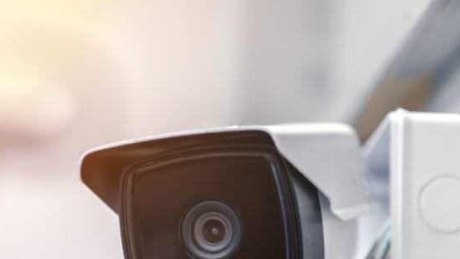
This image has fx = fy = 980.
<question>How far from the camera would you say the white junction box seen at (434, 207) is?
[A] 0.45 metres [B] 2.27 metres [C] 0.77 metres [D] 1.32 metres</question>
<answer>A</answer>
<question>What's the distance to the security camera seen at (235, 212) from the camera position?
[A] 0.43 metres [B] 0.88 metres</question>
<answer>A</answer>
